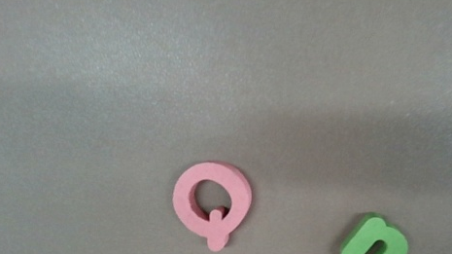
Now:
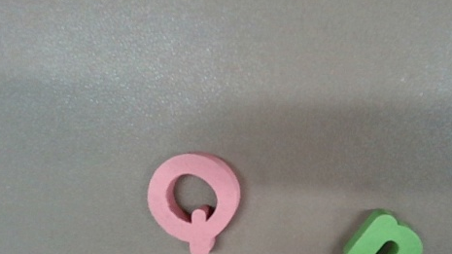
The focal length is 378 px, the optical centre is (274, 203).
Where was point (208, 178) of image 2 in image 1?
[224, 183]
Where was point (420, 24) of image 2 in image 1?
[407, 56]
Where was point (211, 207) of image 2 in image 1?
[226, 208]
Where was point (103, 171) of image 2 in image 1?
[135, 176]
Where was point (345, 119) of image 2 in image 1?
[342, 134]
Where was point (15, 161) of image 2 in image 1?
[61, 165]
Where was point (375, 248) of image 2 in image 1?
[367, 246]
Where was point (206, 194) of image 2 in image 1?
[222, 196]
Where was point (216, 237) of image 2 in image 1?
[230, 234]
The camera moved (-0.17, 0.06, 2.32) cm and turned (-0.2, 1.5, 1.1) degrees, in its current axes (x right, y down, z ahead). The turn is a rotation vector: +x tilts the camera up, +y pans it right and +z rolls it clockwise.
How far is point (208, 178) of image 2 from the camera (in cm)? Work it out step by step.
Match in image 1: (224, 183)
Lens distortion: small
With the camera's turn undone = (224, 183) rotated by (0.2, -1.5, -1.1) degrees = (213, 183)
Parallax in x = 213 - 208 = 5 px, too small to triangulate
Depth by eye ≈ 13.5 cm
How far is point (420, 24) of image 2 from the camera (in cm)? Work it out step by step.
Match in image 1: (407, 56)
Lens distortion: small
With the camera's turn undone = (407, 56) rotated by (0.2, -1.5, -1.1) degrees = (393, 53)
Parallax in y = 53 - 24 = 29 px
Pixels from centre = 53 - 203 = -150 px
Depth = (focal length × move down - pixels from centre × move ahead) / parallax = (378 × 0.06 - (-150) × 2.32) / 29 = (22.68 - (-348)) / 29 = 370.68 / 29 = 12.8 cm
